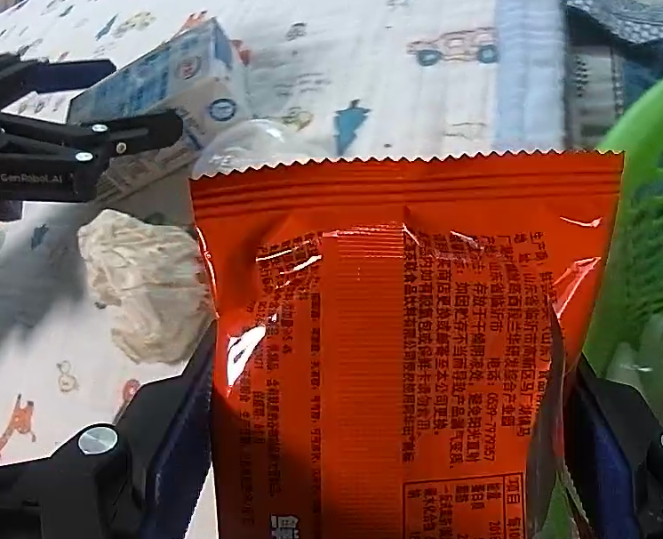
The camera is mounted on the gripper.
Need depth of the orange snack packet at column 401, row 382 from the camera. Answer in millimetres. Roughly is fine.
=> 90 millimetres
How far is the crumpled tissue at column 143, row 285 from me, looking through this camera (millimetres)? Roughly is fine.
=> 200 millimetres
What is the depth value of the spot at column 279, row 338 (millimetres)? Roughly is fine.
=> 95 millimetres
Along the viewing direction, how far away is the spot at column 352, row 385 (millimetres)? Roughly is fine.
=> 91 millimetres
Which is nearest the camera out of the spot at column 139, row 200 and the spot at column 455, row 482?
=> the spot at column 455, row 482
